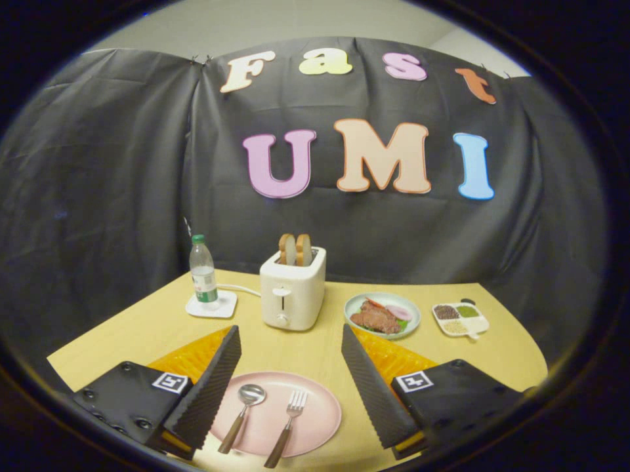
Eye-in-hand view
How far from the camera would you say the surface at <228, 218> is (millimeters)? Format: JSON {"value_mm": 834}
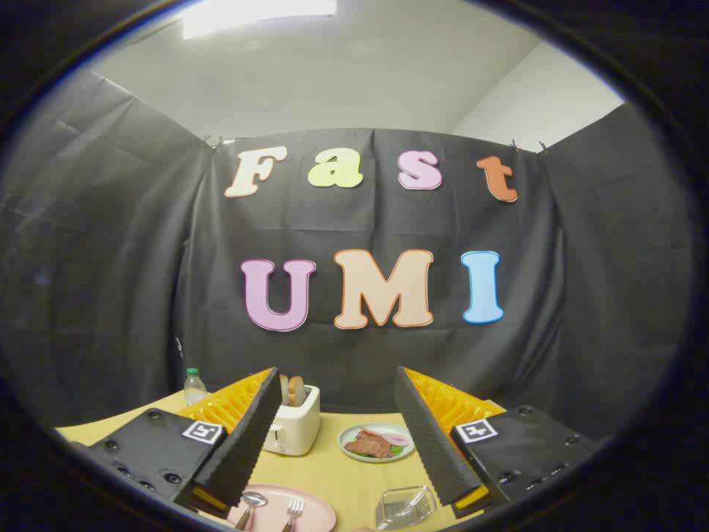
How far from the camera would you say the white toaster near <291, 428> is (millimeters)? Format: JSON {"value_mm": 377}
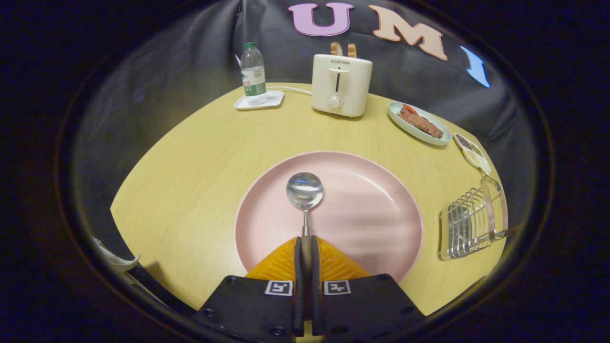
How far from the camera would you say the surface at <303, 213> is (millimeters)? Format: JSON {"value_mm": 174}
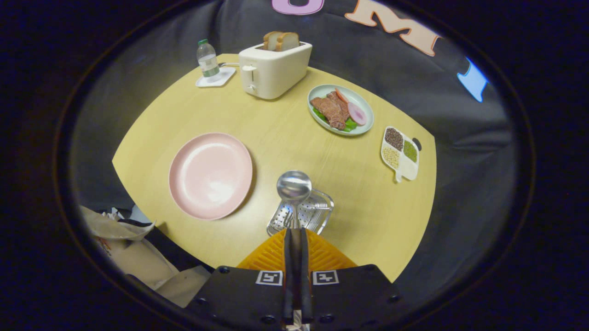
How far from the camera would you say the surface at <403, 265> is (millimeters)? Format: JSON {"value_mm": 270}
